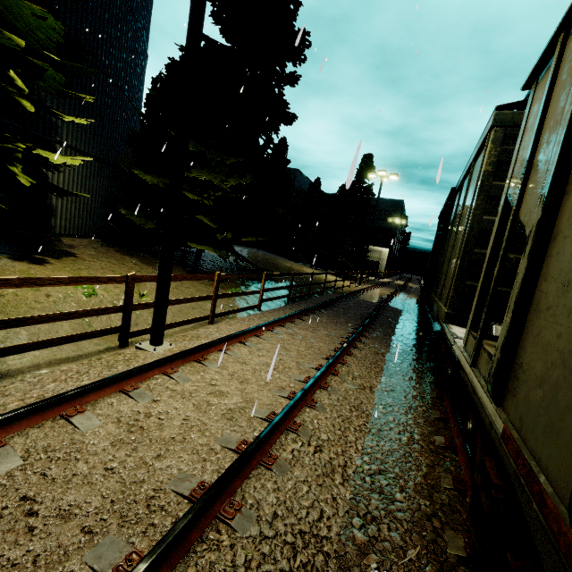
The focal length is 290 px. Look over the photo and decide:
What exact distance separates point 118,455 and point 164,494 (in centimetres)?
68

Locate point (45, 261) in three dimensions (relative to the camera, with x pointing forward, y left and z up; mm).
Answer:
(7277, 6129, 625)

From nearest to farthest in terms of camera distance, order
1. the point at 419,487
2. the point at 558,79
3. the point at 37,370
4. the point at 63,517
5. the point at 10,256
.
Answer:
the point at 63,517, the point at 558,79, the point at 419,487, the point at 37,370, the point at 10,256

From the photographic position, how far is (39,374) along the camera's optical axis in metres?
4.00

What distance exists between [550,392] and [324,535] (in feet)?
6.99

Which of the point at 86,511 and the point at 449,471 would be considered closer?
the point at 86,511

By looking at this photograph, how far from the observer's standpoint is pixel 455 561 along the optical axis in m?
2.30

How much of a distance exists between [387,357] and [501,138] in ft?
17.0

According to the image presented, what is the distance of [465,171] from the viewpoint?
6.72 meters

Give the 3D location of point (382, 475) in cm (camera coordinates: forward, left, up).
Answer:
(319, -107, -212)

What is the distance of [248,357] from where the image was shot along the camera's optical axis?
5.59 m

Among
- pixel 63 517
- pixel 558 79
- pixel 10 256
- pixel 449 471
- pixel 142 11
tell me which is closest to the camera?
pixel 63 517

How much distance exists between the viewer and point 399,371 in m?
6.45

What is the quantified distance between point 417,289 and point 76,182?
123 ft

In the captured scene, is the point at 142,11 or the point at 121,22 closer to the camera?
the point at 121,22

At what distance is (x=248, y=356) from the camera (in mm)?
5676

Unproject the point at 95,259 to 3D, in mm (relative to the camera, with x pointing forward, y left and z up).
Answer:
(9023, 6020, 832)

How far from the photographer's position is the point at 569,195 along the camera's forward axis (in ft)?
5.30

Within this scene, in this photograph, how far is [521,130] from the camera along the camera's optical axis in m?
2.94

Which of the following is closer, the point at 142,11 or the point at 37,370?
the point at 37,370

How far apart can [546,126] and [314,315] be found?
28.2 ft

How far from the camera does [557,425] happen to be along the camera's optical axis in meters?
1.24

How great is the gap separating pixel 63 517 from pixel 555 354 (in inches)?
131
